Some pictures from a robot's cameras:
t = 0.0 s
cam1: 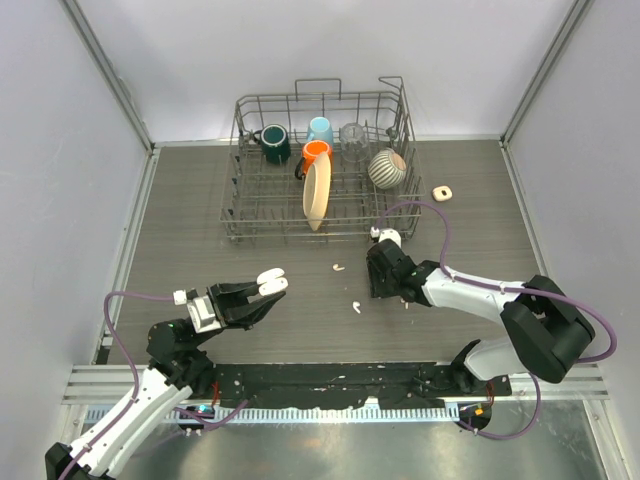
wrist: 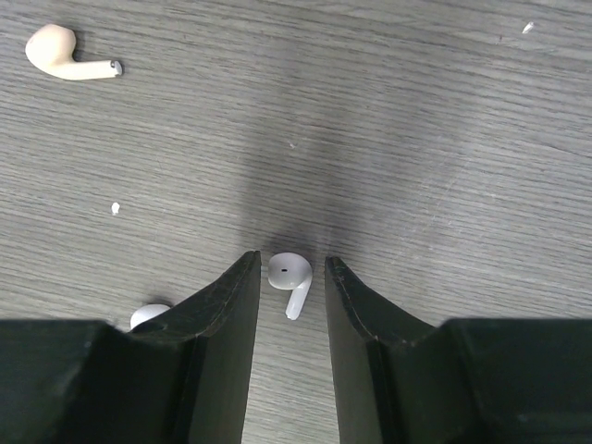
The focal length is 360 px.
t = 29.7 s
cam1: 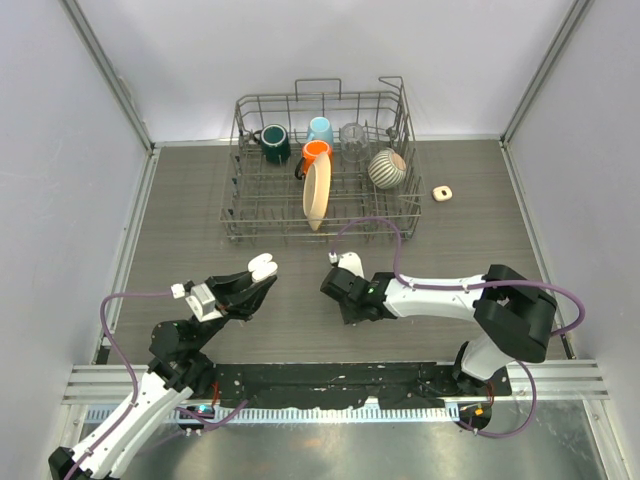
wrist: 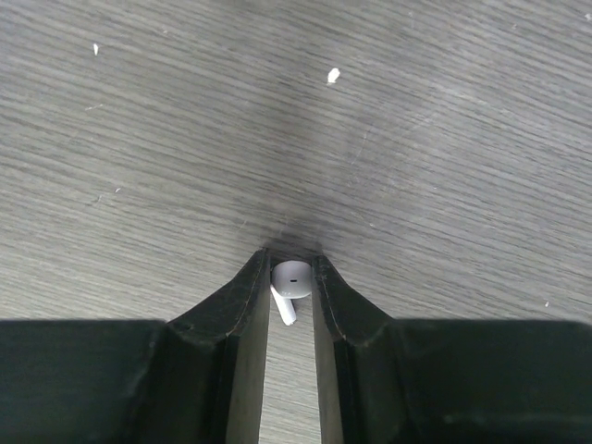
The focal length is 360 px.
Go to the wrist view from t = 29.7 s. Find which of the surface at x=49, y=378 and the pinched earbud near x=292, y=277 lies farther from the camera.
pinched earbud near x=292, y=277
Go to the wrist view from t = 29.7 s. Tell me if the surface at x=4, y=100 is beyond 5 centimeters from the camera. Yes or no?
Yes.
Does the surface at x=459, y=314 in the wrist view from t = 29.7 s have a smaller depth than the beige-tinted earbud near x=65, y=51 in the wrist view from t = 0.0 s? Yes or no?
No.
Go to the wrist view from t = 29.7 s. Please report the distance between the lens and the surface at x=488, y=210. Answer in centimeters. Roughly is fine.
14
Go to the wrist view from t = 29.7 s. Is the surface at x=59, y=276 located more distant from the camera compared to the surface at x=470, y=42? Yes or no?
Yes.
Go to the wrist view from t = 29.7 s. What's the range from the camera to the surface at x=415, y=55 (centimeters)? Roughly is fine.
12
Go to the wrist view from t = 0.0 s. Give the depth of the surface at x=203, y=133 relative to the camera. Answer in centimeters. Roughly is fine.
14
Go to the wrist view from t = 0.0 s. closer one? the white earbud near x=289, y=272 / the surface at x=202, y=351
surface at x=202, y=351
